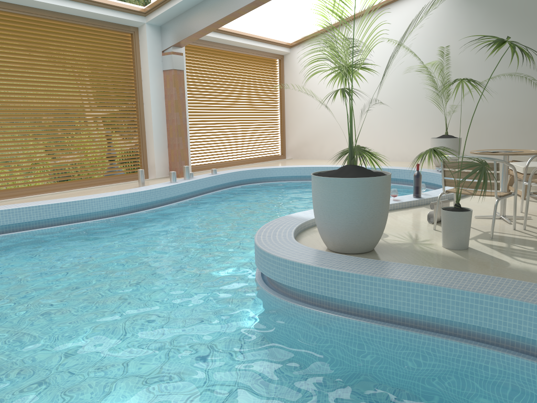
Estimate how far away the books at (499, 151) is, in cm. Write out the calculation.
Edge pixels: (482, 151), (513, 150)
True size ≈ 32.0 cm
Apparent size = √((513 − 482)² + (151 − 150)²) = 31 px
Focal length ≈ 470 px
Distance from the camera = focal length × true size ÷ apparent size = 470 × 32.0 ÷ 31 = 485.2 cm
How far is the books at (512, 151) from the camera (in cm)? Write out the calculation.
Edge pixels: (498, 151), (523, 151)
True size ≈ 25.6 cm
Apparent size = 523 − 498 = 25 px
Distance from the camera = focal length × true size ÷ apparent size = 470 × 25.6 ÷ 25 = 481.3 cm
